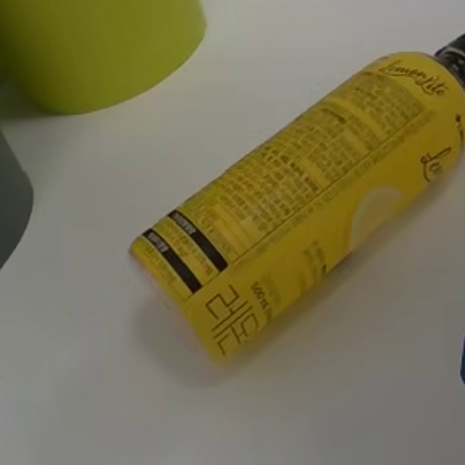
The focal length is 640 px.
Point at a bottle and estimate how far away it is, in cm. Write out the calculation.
Location: (317, 204)
Edge pixels: (295, 120), (378, 229)
Span in pixels = sqrt((378 - 295)**2 + (229 - 120)**2) = 137 px
Physical span ~ 6.1 cm
Depth = focal length * physical span / span in pixels = 640 * 6.1 / 137 = 28.5 cm
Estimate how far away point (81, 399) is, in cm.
29.1
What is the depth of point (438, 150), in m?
0.282
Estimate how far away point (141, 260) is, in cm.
25.6
